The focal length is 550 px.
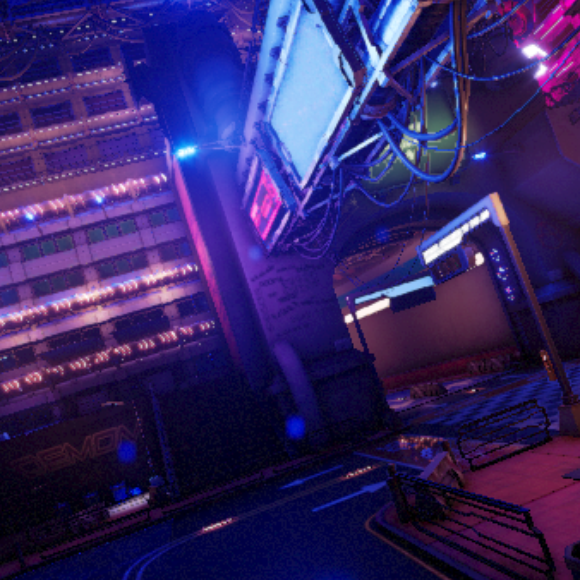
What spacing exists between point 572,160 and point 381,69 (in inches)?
801

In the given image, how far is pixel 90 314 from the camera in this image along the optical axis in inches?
1640

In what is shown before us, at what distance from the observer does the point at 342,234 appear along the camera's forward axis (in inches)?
1280

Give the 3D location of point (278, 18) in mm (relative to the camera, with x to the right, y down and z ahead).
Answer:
(-397, -8677, 18357)

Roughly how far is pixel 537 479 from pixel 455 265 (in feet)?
28.0

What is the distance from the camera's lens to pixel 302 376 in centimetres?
2874

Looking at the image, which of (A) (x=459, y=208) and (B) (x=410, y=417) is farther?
(A) (x=459, y=208)

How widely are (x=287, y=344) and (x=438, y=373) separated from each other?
22.3 meters

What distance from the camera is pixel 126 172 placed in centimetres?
4535

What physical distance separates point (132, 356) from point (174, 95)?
62.7 ft

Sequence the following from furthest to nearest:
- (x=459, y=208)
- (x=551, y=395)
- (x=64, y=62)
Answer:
(x=64, y=62), (x=459, y=208), (x=551, y=395)

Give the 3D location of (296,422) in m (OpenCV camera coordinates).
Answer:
(0.29, 7.25, 29.16)

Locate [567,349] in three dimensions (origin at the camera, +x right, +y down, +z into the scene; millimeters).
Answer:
(16756, 3718, 33698)

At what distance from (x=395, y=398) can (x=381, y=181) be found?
18980mm

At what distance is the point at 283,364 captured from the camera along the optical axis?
2927 centimetres

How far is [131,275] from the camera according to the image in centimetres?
4264

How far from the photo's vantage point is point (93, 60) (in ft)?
179

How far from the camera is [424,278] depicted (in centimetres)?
3061

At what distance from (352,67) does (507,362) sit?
1174 inches

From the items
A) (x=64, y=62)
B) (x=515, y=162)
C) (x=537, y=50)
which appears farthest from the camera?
(x=537, y=50)

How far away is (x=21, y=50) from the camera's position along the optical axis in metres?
48.3

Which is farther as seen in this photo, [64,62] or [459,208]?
[64,62]

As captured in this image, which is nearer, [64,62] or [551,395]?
[551,395]
